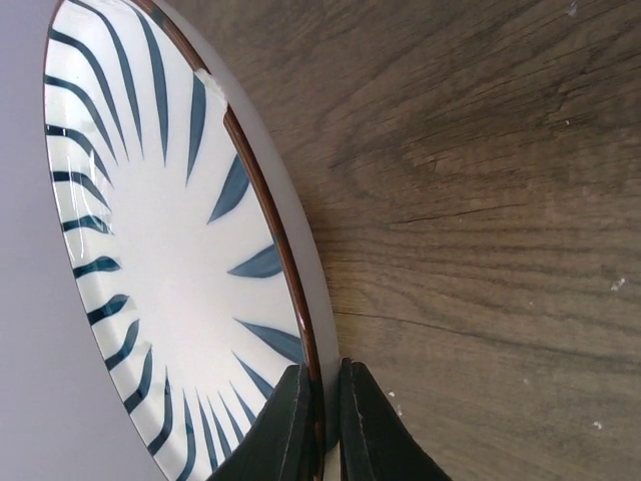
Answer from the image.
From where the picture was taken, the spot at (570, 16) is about 0.14 metres away.
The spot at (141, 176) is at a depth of 0.15 metres.
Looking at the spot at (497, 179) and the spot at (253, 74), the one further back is the spot at (253, 74).
